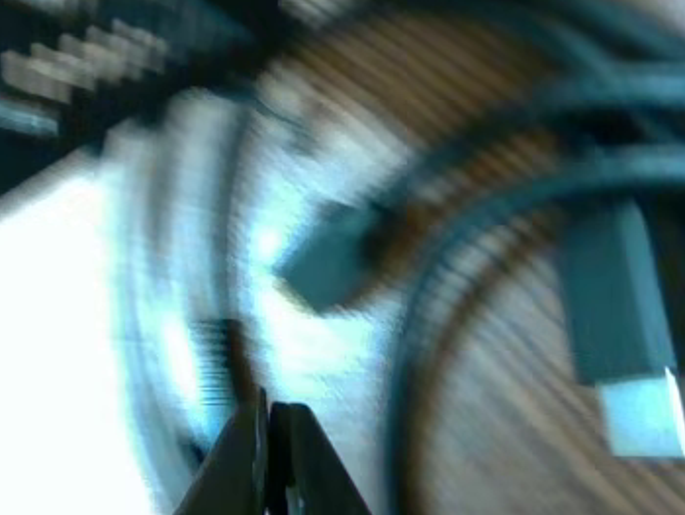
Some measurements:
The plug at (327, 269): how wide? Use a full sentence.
The plug at (327, 269) is roughly 0.6in across.
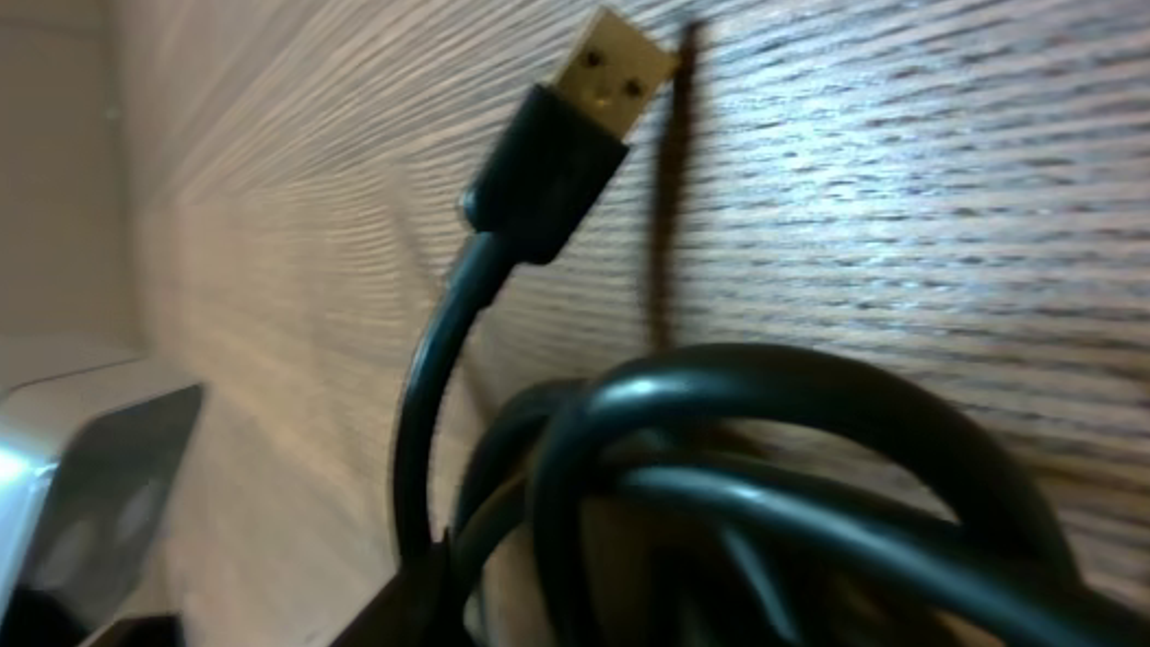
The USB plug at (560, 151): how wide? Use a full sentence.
The USB plug at (560, 151) is roughly 0.5in across.
